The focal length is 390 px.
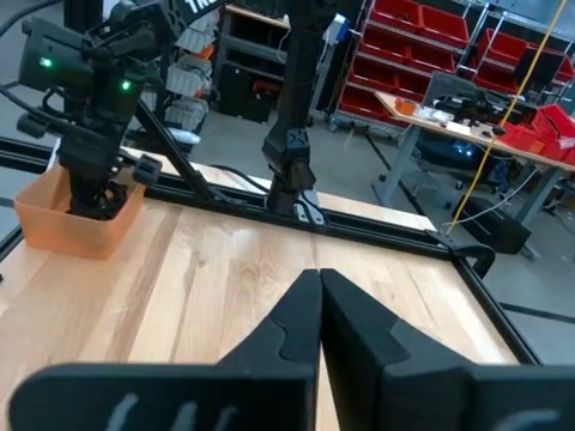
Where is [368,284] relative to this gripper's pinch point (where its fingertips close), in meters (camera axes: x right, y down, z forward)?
(0.122, 0.092, 0.520)

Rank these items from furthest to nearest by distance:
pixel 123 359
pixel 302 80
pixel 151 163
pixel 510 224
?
1. pixel 510 224
2. pixel 302 80
3. pixel 151 163
4. pixel 123 359

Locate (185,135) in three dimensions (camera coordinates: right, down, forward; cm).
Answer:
(-69.8, -54.2, 262.7)

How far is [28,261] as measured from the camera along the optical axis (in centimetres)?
46.9

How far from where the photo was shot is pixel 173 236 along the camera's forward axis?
0.596 m

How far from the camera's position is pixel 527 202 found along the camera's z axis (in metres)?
3.070

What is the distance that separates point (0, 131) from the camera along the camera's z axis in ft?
7.729

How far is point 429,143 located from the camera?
10.332 ft

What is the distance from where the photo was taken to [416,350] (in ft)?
0.203

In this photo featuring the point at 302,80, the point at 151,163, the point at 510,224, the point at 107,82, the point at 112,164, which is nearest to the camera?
the point at 107,82

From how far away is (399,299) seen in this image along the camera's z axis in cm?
61.7

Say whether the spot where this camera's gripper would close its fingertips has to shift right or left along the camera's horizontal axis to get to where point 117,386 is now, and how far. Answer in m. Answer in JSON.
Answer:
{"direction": "left", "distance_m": 0.024}

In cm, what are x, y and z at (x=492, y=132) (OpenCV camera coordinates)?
(133.2, -54.1, 253.6)

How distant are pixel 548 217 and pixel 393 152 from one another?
1616 millimetres

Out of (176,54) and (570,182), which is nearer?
(176,54)

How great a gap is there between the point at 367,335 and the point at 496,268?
292.7cm

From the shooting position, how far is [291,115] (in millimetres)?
618

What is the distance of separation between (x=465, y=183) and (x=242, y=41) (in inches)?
99.38

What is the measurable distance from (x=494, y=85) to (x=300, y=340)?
16.457ft

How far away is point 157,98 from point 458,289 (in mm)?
2287

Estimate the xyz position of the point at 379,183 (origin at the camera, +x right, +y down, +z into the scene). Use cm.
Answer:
(78.4, -27.3, 335.3)

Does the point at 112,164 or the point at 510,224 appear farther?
the point at 510,224

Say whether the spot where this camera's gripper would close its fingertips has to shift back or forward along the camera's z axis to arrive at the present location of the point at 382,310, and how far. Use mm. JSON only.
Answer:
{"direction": "back", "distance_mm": 31}

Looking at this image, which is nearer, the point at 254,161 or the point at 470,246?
the point at 470,246

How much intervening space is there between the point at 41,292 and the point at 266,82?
12.632 feet

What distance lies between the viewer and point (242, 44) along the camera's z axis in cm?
371.5

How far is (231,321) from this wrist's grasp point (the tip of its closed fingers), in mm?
395
